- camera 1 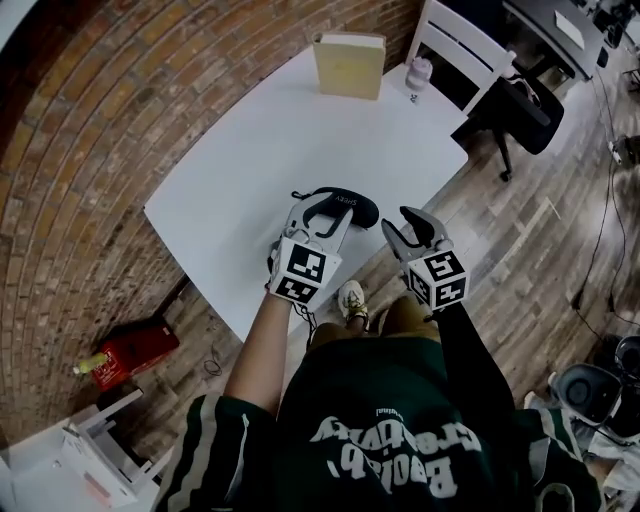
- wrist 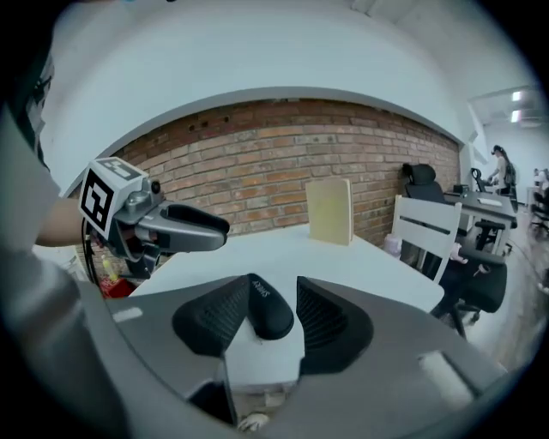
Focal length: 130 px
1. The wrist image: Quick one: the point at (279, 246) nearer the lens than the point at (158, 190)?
Nope
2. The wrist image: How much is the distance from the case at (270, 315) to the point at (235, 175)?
Approximately 24 in.
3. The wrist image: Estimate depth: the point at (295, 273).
13 in.
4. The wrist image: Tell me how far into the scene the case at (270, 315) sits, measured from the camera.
About 6 in.
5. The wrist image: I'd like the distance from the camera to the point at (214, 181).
Approximately 24 in.
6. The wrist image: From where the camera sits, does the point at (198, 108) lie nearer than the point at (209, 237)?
Nope
